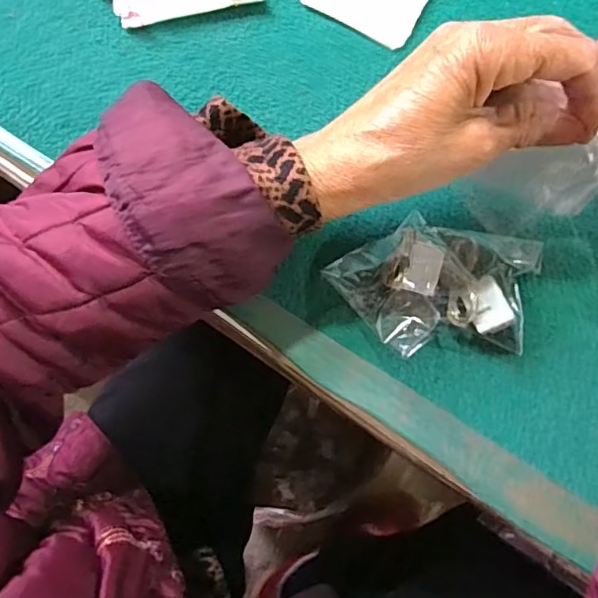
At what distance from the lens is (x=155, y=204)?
0.736 ft

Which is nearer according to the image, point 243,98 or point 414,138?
point 414,138

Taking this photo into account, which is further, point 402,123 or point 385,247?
point 385,247

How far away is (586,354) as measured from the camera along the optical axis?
12.15 inches

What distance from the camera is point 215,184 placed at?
0.227 meters

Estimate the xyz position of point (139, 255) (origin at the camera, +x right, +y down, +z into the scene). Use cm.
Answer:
(-7.1, -2.0, 23.3)

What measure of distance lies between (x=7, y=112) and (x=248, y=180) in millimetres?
186

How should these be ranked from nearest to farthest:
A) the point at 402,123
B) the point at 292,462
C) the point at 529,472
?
the point at 402,123, the point at 529,472, the point at 292,462

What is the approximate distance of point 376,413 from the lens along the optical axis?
291mm

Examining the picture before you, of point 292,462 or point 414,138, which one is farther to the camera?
point 292,462

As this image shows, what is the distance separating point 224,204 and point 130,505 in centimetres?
19.0

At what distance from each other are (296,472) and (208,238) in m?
0.607

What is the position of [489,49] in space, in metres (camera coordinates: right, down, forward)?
(0.075, -0.099, 0.211)

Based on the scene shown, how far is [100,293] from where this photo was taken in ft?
0.776

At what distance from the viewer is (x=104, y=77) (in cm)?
31.8

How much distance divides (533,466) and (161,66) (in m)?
0.310

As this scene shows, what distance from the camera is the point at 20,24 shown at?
1.047 ft

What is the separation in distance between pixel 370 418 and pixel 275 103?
0.636ft

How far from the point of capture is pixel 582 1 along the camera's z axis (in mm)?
360

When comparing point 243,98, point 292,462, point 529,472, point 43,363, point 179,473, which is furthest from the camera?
point 292,462

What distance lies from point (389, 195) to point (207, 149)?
8.4 centimetres

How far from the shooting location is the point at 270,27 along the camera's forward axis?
33.5cm

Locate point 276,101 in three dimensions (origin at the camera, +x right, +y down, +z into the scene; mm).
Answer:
(-14, -124, 325)
